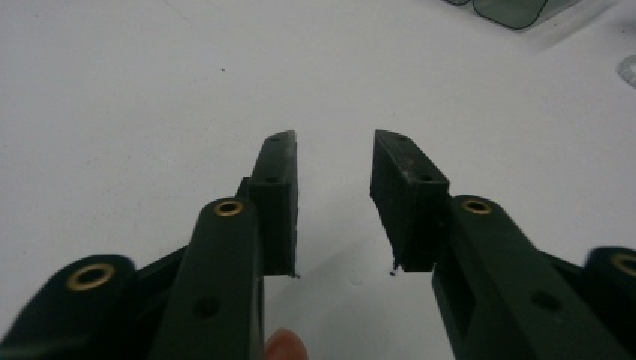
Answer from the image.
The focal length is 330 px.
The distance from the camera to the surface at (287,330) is 0.110 metres.
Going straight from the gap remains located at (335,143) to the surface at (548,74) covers 0.188 metres.
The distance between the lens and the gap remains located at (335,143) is 0.174 metres.
